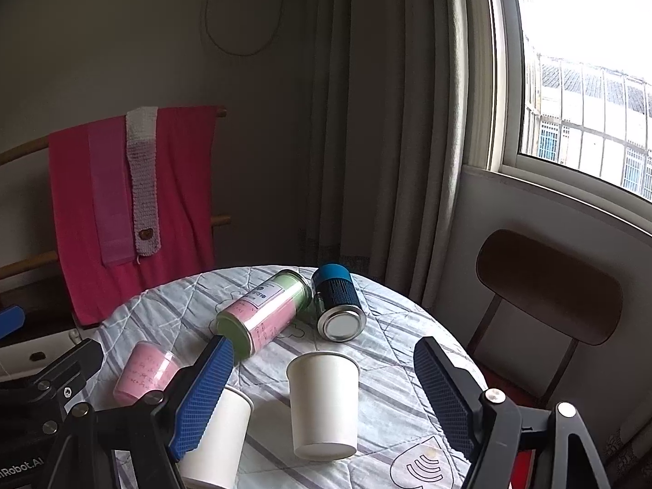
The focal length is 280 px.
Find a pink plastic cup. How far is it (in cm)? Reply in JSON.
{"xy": [147, 377], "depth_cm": 22.1}
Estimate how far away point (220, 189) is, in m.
1.291
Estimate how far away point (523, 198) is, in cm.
62.2
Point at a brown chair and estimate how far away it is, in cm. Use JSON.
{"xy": [551, 288], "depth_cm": 52.8}
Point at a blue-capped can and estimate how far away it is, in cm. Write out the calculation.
Pixel: (337, 304)
Edge pixels: (314, 305), (359, 300)
Apparent span = √((359 - 314)² + (305 - 300)²) = 45 px
Actual span ≈ 6.1 cm
Depth = focal length · actual span / apparent span = 280 · 6.1 / 45 = 38.0 cm
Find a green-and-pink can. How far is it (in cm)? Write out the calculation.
Pixel: (266, 312)
Edge pixels: (250, 291), (279, 332)
Apparent span = √((279 - 250)² + (332 - 291)²) = 50 px
Actual span ≈ 6.2 cm
Depth = focal length · actual span / apparent span = 280 · 6.2 / 50 = 34.7 cm
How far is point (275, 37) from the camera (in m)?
1.124
